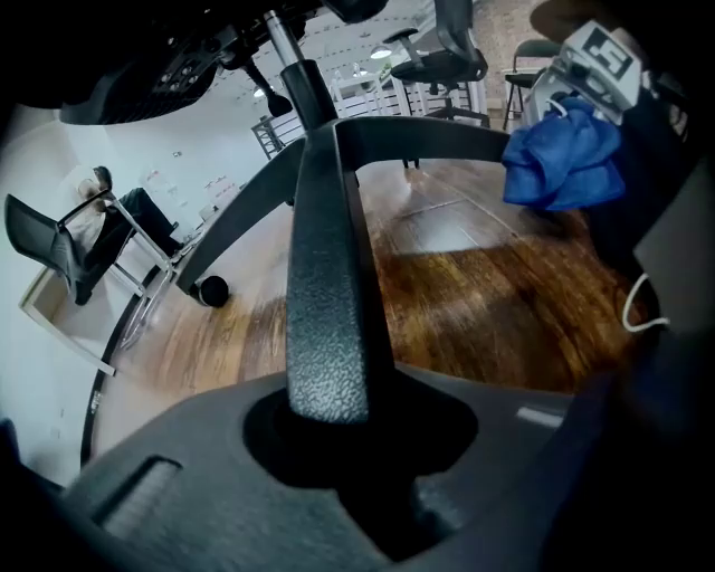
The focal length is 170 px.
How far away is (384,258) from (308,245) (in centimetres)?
16.4

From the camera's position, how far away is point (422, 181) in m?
0.35

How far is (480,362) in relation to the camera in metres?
0.12

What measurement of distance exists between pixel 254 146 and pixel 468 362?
4120 mm

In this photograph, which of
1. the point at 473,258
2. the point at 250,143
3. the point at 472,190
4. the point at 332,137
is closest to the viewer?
the point at 332,137

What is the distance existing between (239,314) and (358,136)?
308 mm

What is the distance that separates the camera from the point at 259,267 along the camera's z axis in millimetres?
326

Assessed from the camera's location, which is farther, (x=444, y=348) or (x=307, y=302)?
(x=444, y=348)

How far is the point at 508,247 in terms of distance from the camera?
0.17 meters

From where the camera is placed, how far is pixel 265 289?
268 mm

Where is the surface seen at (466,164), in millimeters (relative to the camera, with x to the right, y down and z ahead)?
(298, -317, 360)

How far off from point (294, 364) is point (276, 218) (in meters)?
0.55

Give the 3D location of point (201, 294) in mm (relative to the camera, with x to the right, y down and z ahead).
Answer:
(-295, 26, 253)

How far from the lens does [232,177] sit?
2.65 m

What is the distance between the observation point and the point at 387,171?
1.501 feet

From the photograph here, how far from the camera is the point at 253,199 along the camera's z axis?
0.602 feet

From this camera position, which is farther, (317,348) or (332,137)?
(332,137)

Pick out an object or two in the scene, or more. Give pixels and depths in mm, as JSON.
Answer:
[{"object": "textured leg", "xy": [325, 292], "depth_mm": 77}, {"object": "castor", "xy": [213, 292], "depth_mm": 273}]
